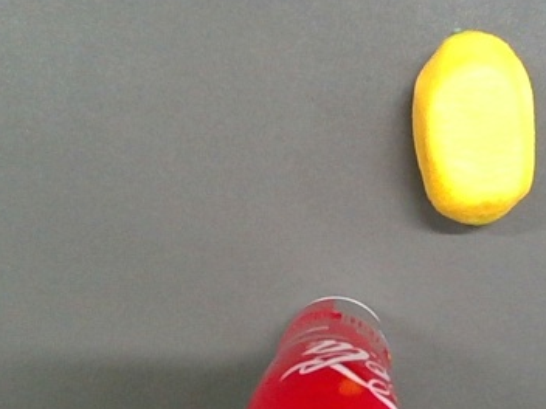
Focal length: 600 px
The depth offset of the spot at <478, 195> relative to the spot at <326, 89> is -42 millimeters.
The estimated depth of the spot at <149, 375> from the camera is 305 millimeters.
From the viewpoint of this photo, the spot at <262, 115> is 292 millimeters away.
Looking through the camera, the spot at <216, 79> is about 294 millimeters away.
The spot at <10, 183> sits 309 millimeters from the camera.
